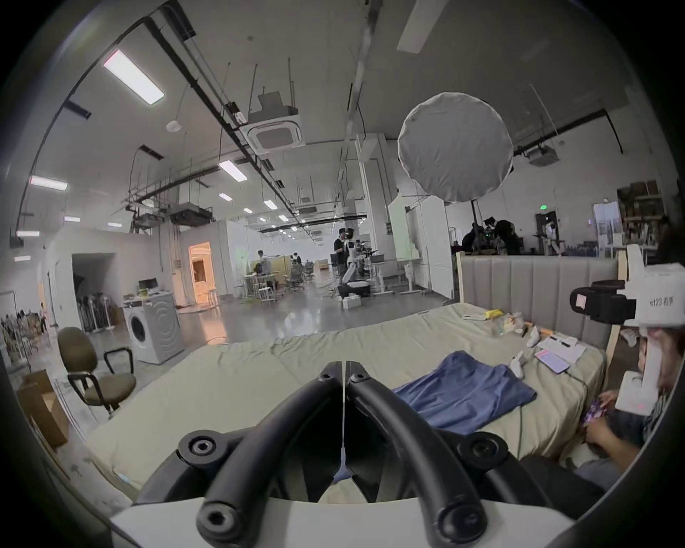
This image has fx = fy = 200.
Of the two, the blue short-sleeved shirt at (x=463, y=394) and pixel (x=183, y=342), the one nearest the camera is the blue short-sleeved shirt at (x=463, y=394).
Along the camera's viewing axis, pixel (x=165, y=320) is 192 centimetres out.
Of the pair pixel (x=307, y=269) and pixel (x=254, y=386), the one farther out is pixel (x=307, y=269).
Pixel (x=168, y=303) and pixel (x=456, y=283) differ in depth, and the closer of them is pixel (x=168, y=303).
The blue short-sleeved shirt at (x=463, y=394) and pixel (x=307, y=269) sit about 705 centimetres from each other.
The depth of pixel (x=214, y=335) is 302 centimetres.
